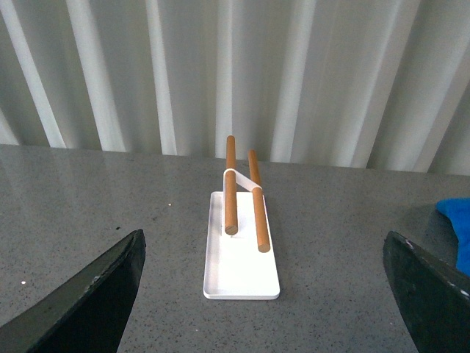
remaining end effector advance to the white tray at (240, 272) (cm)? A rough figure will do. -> approximately 23 cm
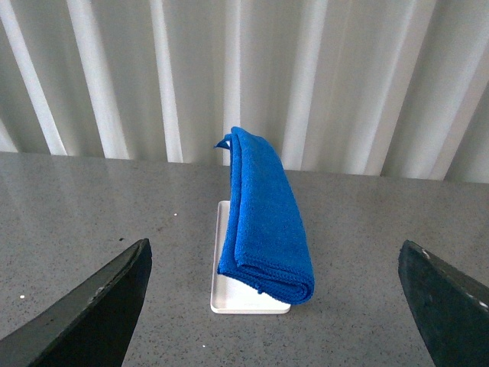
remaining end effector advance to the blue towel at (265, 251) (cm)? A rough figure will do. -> approximately 15 cm
